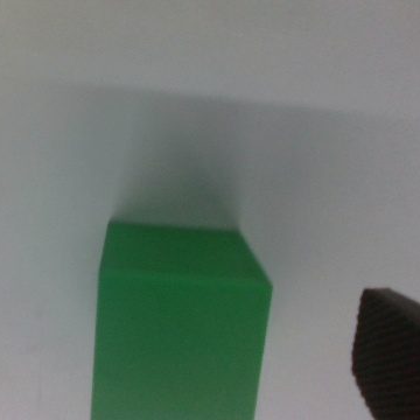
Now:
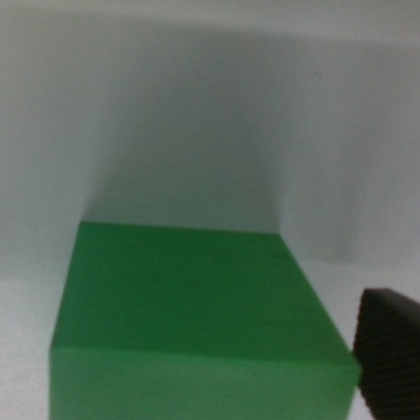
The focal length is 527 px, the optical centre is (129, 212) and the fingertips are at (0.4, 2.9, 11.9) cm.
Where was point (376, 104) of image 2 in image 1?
[296, 146]
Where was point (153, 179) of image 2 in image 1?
[157, 195]
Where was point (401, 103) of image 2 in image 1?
[312, 145]
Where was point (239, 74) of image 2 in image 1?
[210, 126]
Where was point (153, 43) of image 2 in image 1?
[154, 108]
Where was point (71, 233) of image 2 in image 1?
[103, 229]
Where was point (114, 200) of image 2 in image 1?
[132, 209]
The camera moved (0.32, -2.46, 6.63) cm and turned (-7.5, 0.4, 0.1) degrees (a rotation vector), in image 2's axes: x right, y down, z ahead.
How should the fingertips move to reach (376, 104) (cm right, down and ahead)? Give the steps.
Match in image 1: (296, 146)
Lens distortion: small
Corrected for the turn = (296, 146) rotated by (7.5, -0.4, -0.1) degrees = (296, 74)
Shift in x = 296 - 376 = -80 px
Pixels from centre = 296 - 129 = 167 px
Depth = (focal length * move right - pixels from centre * move ahead) / shift = (527 * 0.32 - 167 * 6.63) / (-80) = (168.64 - 1107.21) / (-80) = -938.57 / (-80) = 11.7 cm
Right of the camera = (x - centre x) * depth / focal length = (376 - 129) * 11.7 / 527 = 5.5 cm
Down from the camera = (y - centre y) * depth / focal length = (104 - 212) * 11.7 / 527 = -2.4 cm
From the fingertips = (right, down, depth) - fingertips = (5.5, -2.4, 11.7) - (0.4, 2.9, 11.9) = (5.1, -5.3, -0.2) cm
Between the fingers? no
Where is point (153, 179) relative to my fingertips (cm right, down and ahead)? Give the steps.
Match in image 1: (157, 195)
Lens distortion: small
Corrected for the turn = (157, 195) rotated by (7.5, -0.4, -0.1) degrees = (154, 125)
Shift in y = 125 - 179 = -54 px
Pixels from centre = 125 - 212 = -87 px
Depth = (focal length * move down - pixels from centre * move ahead) / shift = (527 * (-2.46) - (-87) * 6.63) / (-54) = (-1296.42 - (-576.81)) / (-54) = -719.61 / (-54) = 13.3 cm
Right of the camera = (x - centre x) * depth / focal length = (153 - 129) * 13.3 / 527 = 0.6 cm
Down from the camera = (y - centre y) * depth / focal length = (179 - 212) * 13.3 / 527 = -0.8 cm
From the fingertips = (right, down, depth) - fingertips = (0.6, -0.8, 13.3) - (0.4, 2.9, 11.9) = (0.2, -3.7, 1.4) cm
Between the fingers? no
